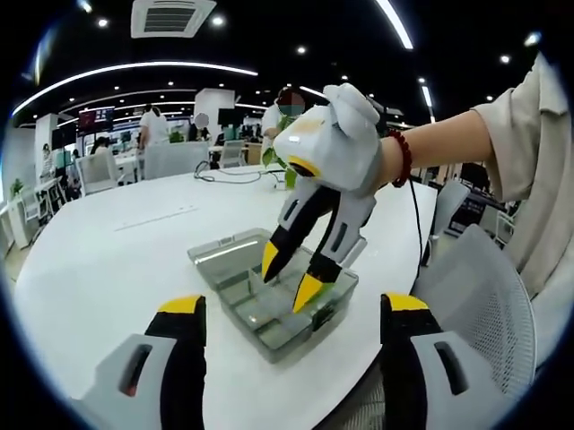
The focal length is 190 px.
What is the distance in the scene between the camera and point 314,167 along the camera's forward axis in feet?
0.41

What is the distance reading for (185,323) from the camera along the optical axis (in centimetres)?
7.2

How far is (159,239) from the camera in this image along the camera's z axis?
1.149ft

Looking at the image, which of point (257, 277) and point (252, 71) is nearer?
point (257, 277)

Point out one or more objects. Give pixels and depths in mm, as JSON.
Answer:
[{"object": "box", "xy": [268, 337], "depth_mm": 191}]

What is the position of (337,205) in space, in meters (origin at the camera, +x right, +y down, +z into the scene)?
(0.041, -0.008, 0.166)

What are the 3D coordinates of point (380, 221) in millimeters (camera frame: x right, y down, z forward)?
(279, 24, 547)

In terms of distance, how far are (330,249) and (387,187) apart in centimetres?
107.5

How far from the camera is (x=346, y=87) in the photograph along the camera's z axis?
0.10 meters

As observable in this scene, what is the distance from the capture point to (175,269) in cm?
27.6

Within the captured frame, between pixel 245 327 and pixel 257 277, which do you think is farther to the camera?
pixel 257 277

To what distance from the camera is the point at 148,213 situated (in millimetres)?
459

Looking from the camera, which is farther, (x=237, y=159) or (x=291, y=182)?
(x=237, y=159)

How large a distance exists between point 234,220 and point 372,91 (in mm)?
5538

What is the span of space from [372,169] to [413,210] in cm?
71.9

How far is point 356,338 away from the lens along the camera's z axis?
192mm

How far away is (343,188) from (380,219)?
49.8 centimetres

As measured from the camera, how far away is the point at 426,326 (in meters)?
0.06
